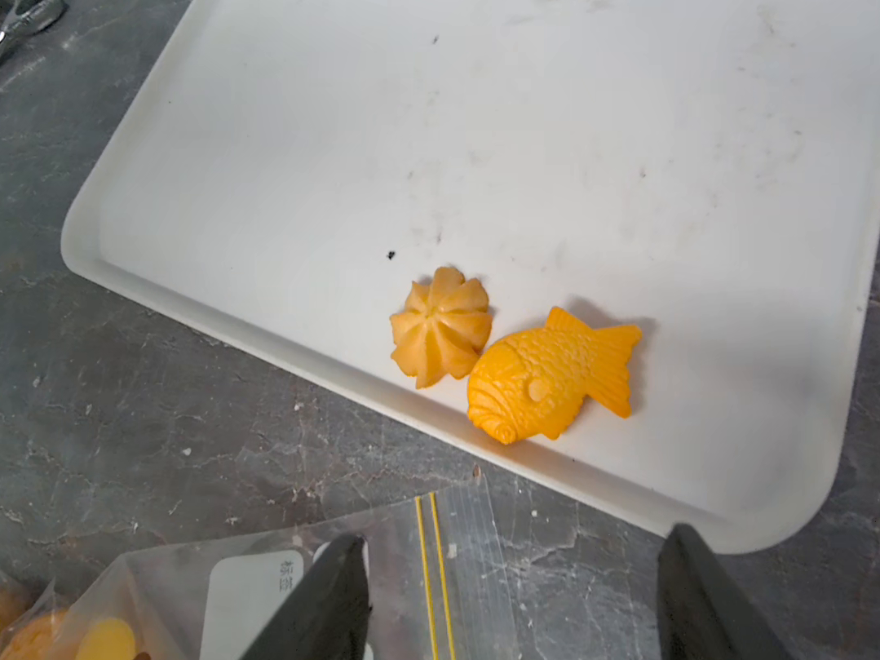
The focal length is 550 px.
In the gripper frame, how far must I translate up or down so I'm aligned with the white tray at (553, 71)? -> Offset is 0.05 m up.
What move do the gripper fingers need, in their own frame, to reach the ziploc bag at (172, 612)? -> Shift 0.11 m left, 0.08 m down and 0.05 m forward.
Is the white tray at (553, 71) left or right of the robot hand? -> That's right.
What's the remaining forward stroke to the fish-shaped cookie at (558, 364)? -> 0.09 m along the approach axis.
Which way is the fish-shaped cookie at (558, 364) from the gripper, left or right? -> Pretty sure it's right.
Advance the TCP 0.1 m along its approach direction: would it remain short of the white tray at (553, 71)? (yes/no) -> Yes
